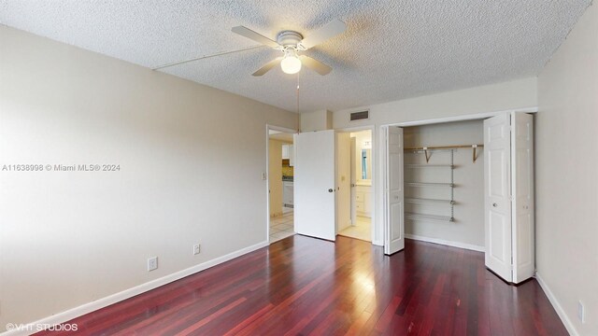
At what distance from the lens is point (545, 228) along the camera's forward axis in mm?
2580

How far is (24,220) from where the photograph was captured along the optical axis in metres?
1.95

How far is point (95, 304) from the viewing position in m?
2.29

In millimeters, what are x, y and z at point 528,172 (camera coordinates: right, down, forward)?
(2635, 48, 2824)

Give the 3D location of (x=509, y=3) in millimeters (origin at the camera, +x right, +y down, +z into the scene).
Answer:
(1374, -1076, 1604)

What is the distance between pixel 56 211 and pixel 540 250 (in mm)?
4816

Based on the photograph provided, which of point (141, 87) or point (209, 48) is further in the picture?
point (141, 87)

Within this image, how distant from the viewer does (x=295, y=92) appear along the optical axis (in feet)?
11.6

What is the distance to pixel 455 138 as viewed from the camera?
392 cm

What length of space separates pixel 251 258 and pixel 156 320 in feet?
4.97

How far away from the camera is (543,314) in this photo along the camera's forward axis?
220cm

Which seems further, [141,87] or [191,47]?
[141,87]

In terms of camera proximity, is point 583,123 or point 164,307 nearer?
point 583,123

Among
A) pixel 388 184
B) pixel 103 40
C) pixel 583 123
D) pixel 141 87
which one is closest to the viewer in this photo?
pixel 583 123

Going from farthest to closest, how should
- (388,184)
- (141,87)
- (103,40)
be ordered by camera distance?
(388,184)
(141,87)
(103,40)

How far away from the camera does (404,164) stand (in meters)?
4.38

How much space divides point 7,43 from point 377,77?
10.8 ft

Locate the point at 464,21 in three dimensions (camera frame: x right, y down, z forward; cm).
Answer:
(121, -107, 179)

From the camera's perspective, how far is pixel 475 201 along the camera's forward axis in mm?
3801

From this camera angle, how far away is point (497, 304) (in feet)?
7.70

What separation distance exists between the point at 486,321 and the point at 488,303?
335 mm

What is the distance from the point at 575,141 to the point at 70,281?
430cm

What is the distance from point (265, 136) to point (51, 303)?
3.02 metres
